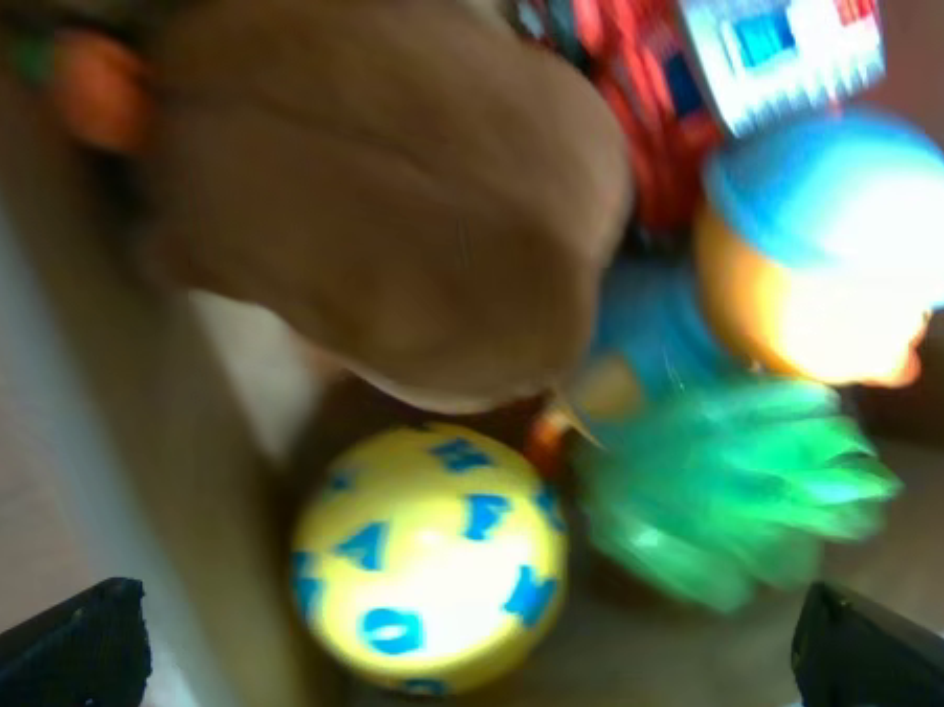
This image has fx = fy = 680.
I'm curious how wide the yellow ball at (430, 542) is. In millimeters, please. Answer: My estimate is 60 mm.
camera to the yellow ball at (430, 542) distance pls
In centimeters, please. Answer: About 14.7 cm from the camera.
